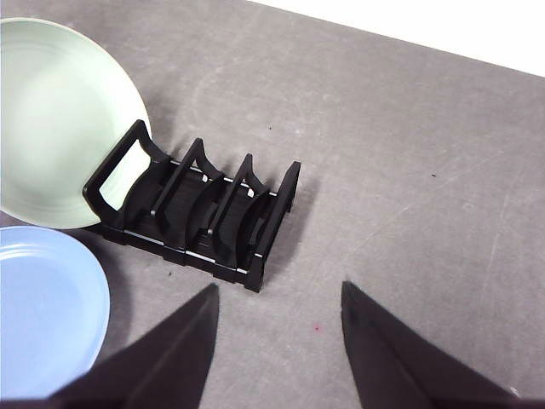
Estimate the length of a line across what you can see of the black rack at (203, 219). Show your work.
True size ≈ 18.1 cm
Edges: (100, 165), (279, 227)
Size in pixels = √((279 - 100)² + (227 - 165)²) = 189 px
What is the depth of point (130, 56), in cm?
58.2
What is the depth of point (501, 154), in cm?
53.4
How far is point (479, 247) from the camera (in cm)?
44.6
